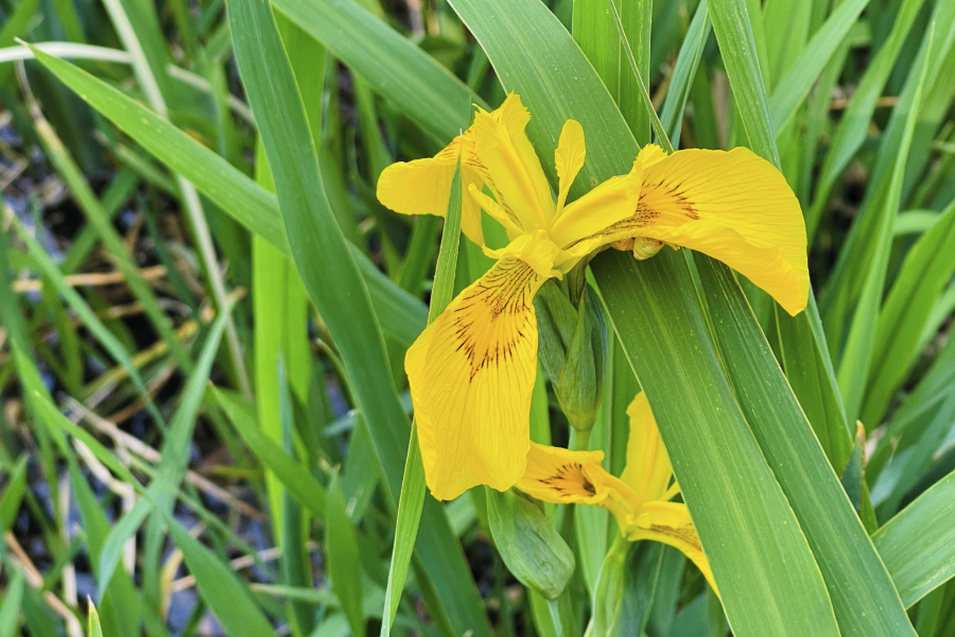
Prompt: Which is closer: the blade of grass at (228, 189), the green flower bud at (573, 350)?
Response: green flower bud

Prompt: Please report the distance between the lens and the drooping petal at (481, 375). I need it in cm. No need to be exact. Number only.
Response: 19

